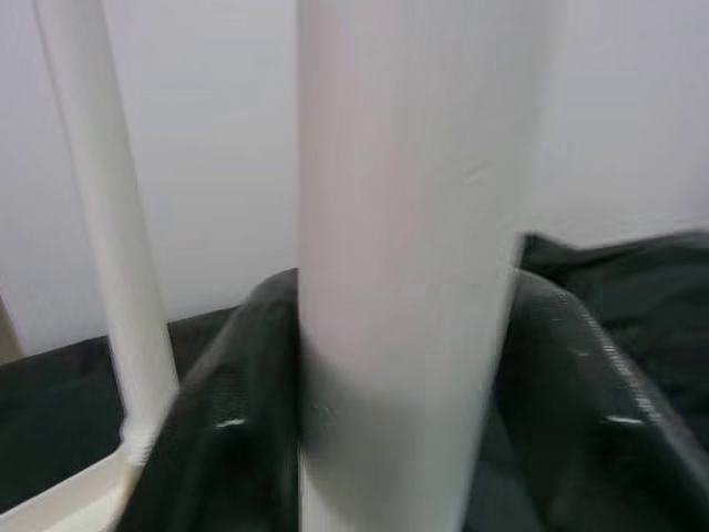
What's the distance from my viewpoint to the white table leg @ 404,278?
2.4 in
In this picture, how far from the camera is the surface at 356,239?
2.4 in
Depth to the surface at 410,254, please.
2.4 in
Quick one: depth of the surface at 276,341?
2.7 in
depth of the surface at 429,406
2.7 in
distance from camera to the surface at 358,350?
2.6 in
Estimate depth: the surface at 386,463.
2.8 in
